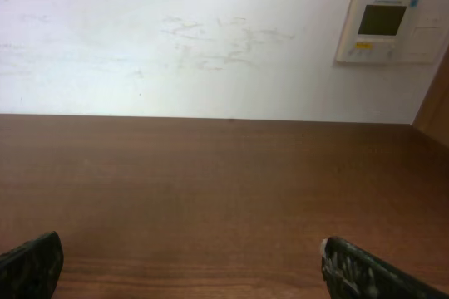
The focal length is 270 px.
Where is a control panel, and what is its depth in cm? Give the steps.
Location: (384, 29)
Edges: (342, 31), (442, 31)
Size in the image = 442 - 342 = 100 px
True size ≈ 20.8 cm
Depth = focal length · true size / size in the image = 270 · 20.8 / 100 = 56.2 cm
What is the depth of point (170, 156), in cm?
47.9
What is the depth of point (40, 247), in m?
0.08
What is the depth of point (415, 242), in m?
0.33
